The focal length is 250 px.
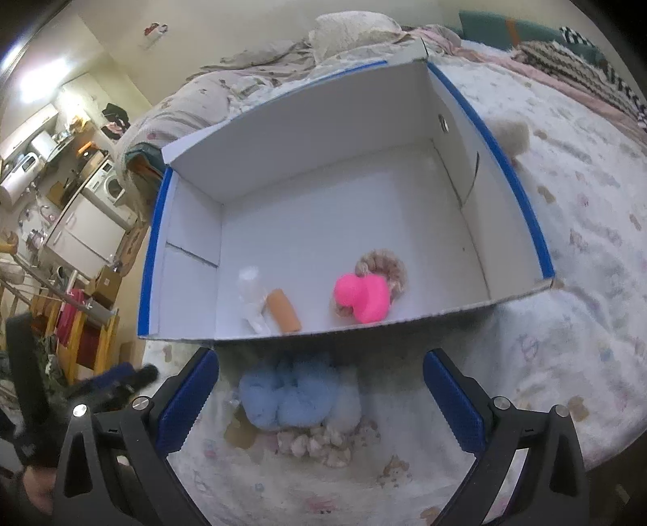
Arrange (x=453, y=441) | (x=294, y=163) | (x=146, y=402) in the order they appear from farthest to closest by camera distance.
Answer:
(x=294, y=163), (x=453, y=441), (x=146, y=402)

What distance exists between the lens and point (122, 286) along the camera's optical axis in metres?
1.613

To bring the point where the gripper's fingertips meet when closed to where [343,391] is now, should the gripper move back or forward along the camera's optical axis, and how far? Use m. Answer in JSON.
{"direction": "forward", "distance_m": 0.053}

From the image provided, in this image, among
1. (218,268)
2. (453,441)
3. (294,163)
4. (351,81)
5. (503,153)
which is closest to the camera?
(503,153)

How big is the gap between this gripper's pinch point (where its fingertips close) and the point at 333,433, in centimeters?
9.4

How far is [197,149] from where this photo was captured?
9.79 inches

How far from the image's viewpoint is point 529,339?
0.156m

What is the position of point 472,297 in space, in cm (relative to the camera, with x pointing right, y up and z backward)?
(14.4, -1.6, -20.7)

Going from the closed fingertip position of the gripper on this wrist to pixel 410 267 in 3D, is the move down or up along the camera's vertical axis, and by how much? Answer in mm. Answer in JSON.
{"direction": "up", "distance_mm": 50}

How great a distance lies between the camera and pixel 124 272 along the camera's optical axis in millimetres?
1716

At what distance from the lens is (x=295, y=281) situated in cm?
27.9

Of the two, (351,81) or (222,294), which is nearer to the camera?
(351,81)

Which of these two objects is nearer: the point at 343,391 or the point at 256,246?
the point at 343,391

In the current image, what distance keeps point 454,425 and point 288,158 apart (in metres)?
0.317

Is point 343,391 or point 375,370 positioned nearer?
point 343,391

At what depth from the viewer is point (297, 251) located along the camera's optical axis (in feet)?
0.951

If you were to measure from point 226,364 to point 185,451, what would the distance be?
0.136 metres

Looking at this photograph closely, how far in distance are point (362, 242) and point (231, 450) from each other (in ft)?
0.884

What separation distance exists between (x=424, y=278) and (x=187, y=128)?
27.67 inches

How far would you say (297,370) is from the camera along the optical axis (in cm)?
19.5

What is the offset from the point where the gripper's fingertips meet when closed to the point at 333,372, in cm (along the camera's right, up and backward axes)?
(0.8, -3.8, -6.3)

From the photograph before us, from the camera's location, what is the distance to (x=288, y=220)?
0.307m

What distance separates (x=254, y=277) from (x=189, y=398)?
0.567 feet

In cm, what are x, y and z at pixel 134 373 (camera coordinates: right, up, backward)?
(-16.4, -8.2, -16.1)

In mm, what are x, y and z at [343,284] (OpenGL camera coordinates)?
(19, -3, -214)

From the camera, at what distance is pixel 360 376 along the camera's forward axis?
214 millimetres

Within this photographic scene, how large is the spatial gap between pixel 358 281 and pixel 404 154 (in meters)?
0.184
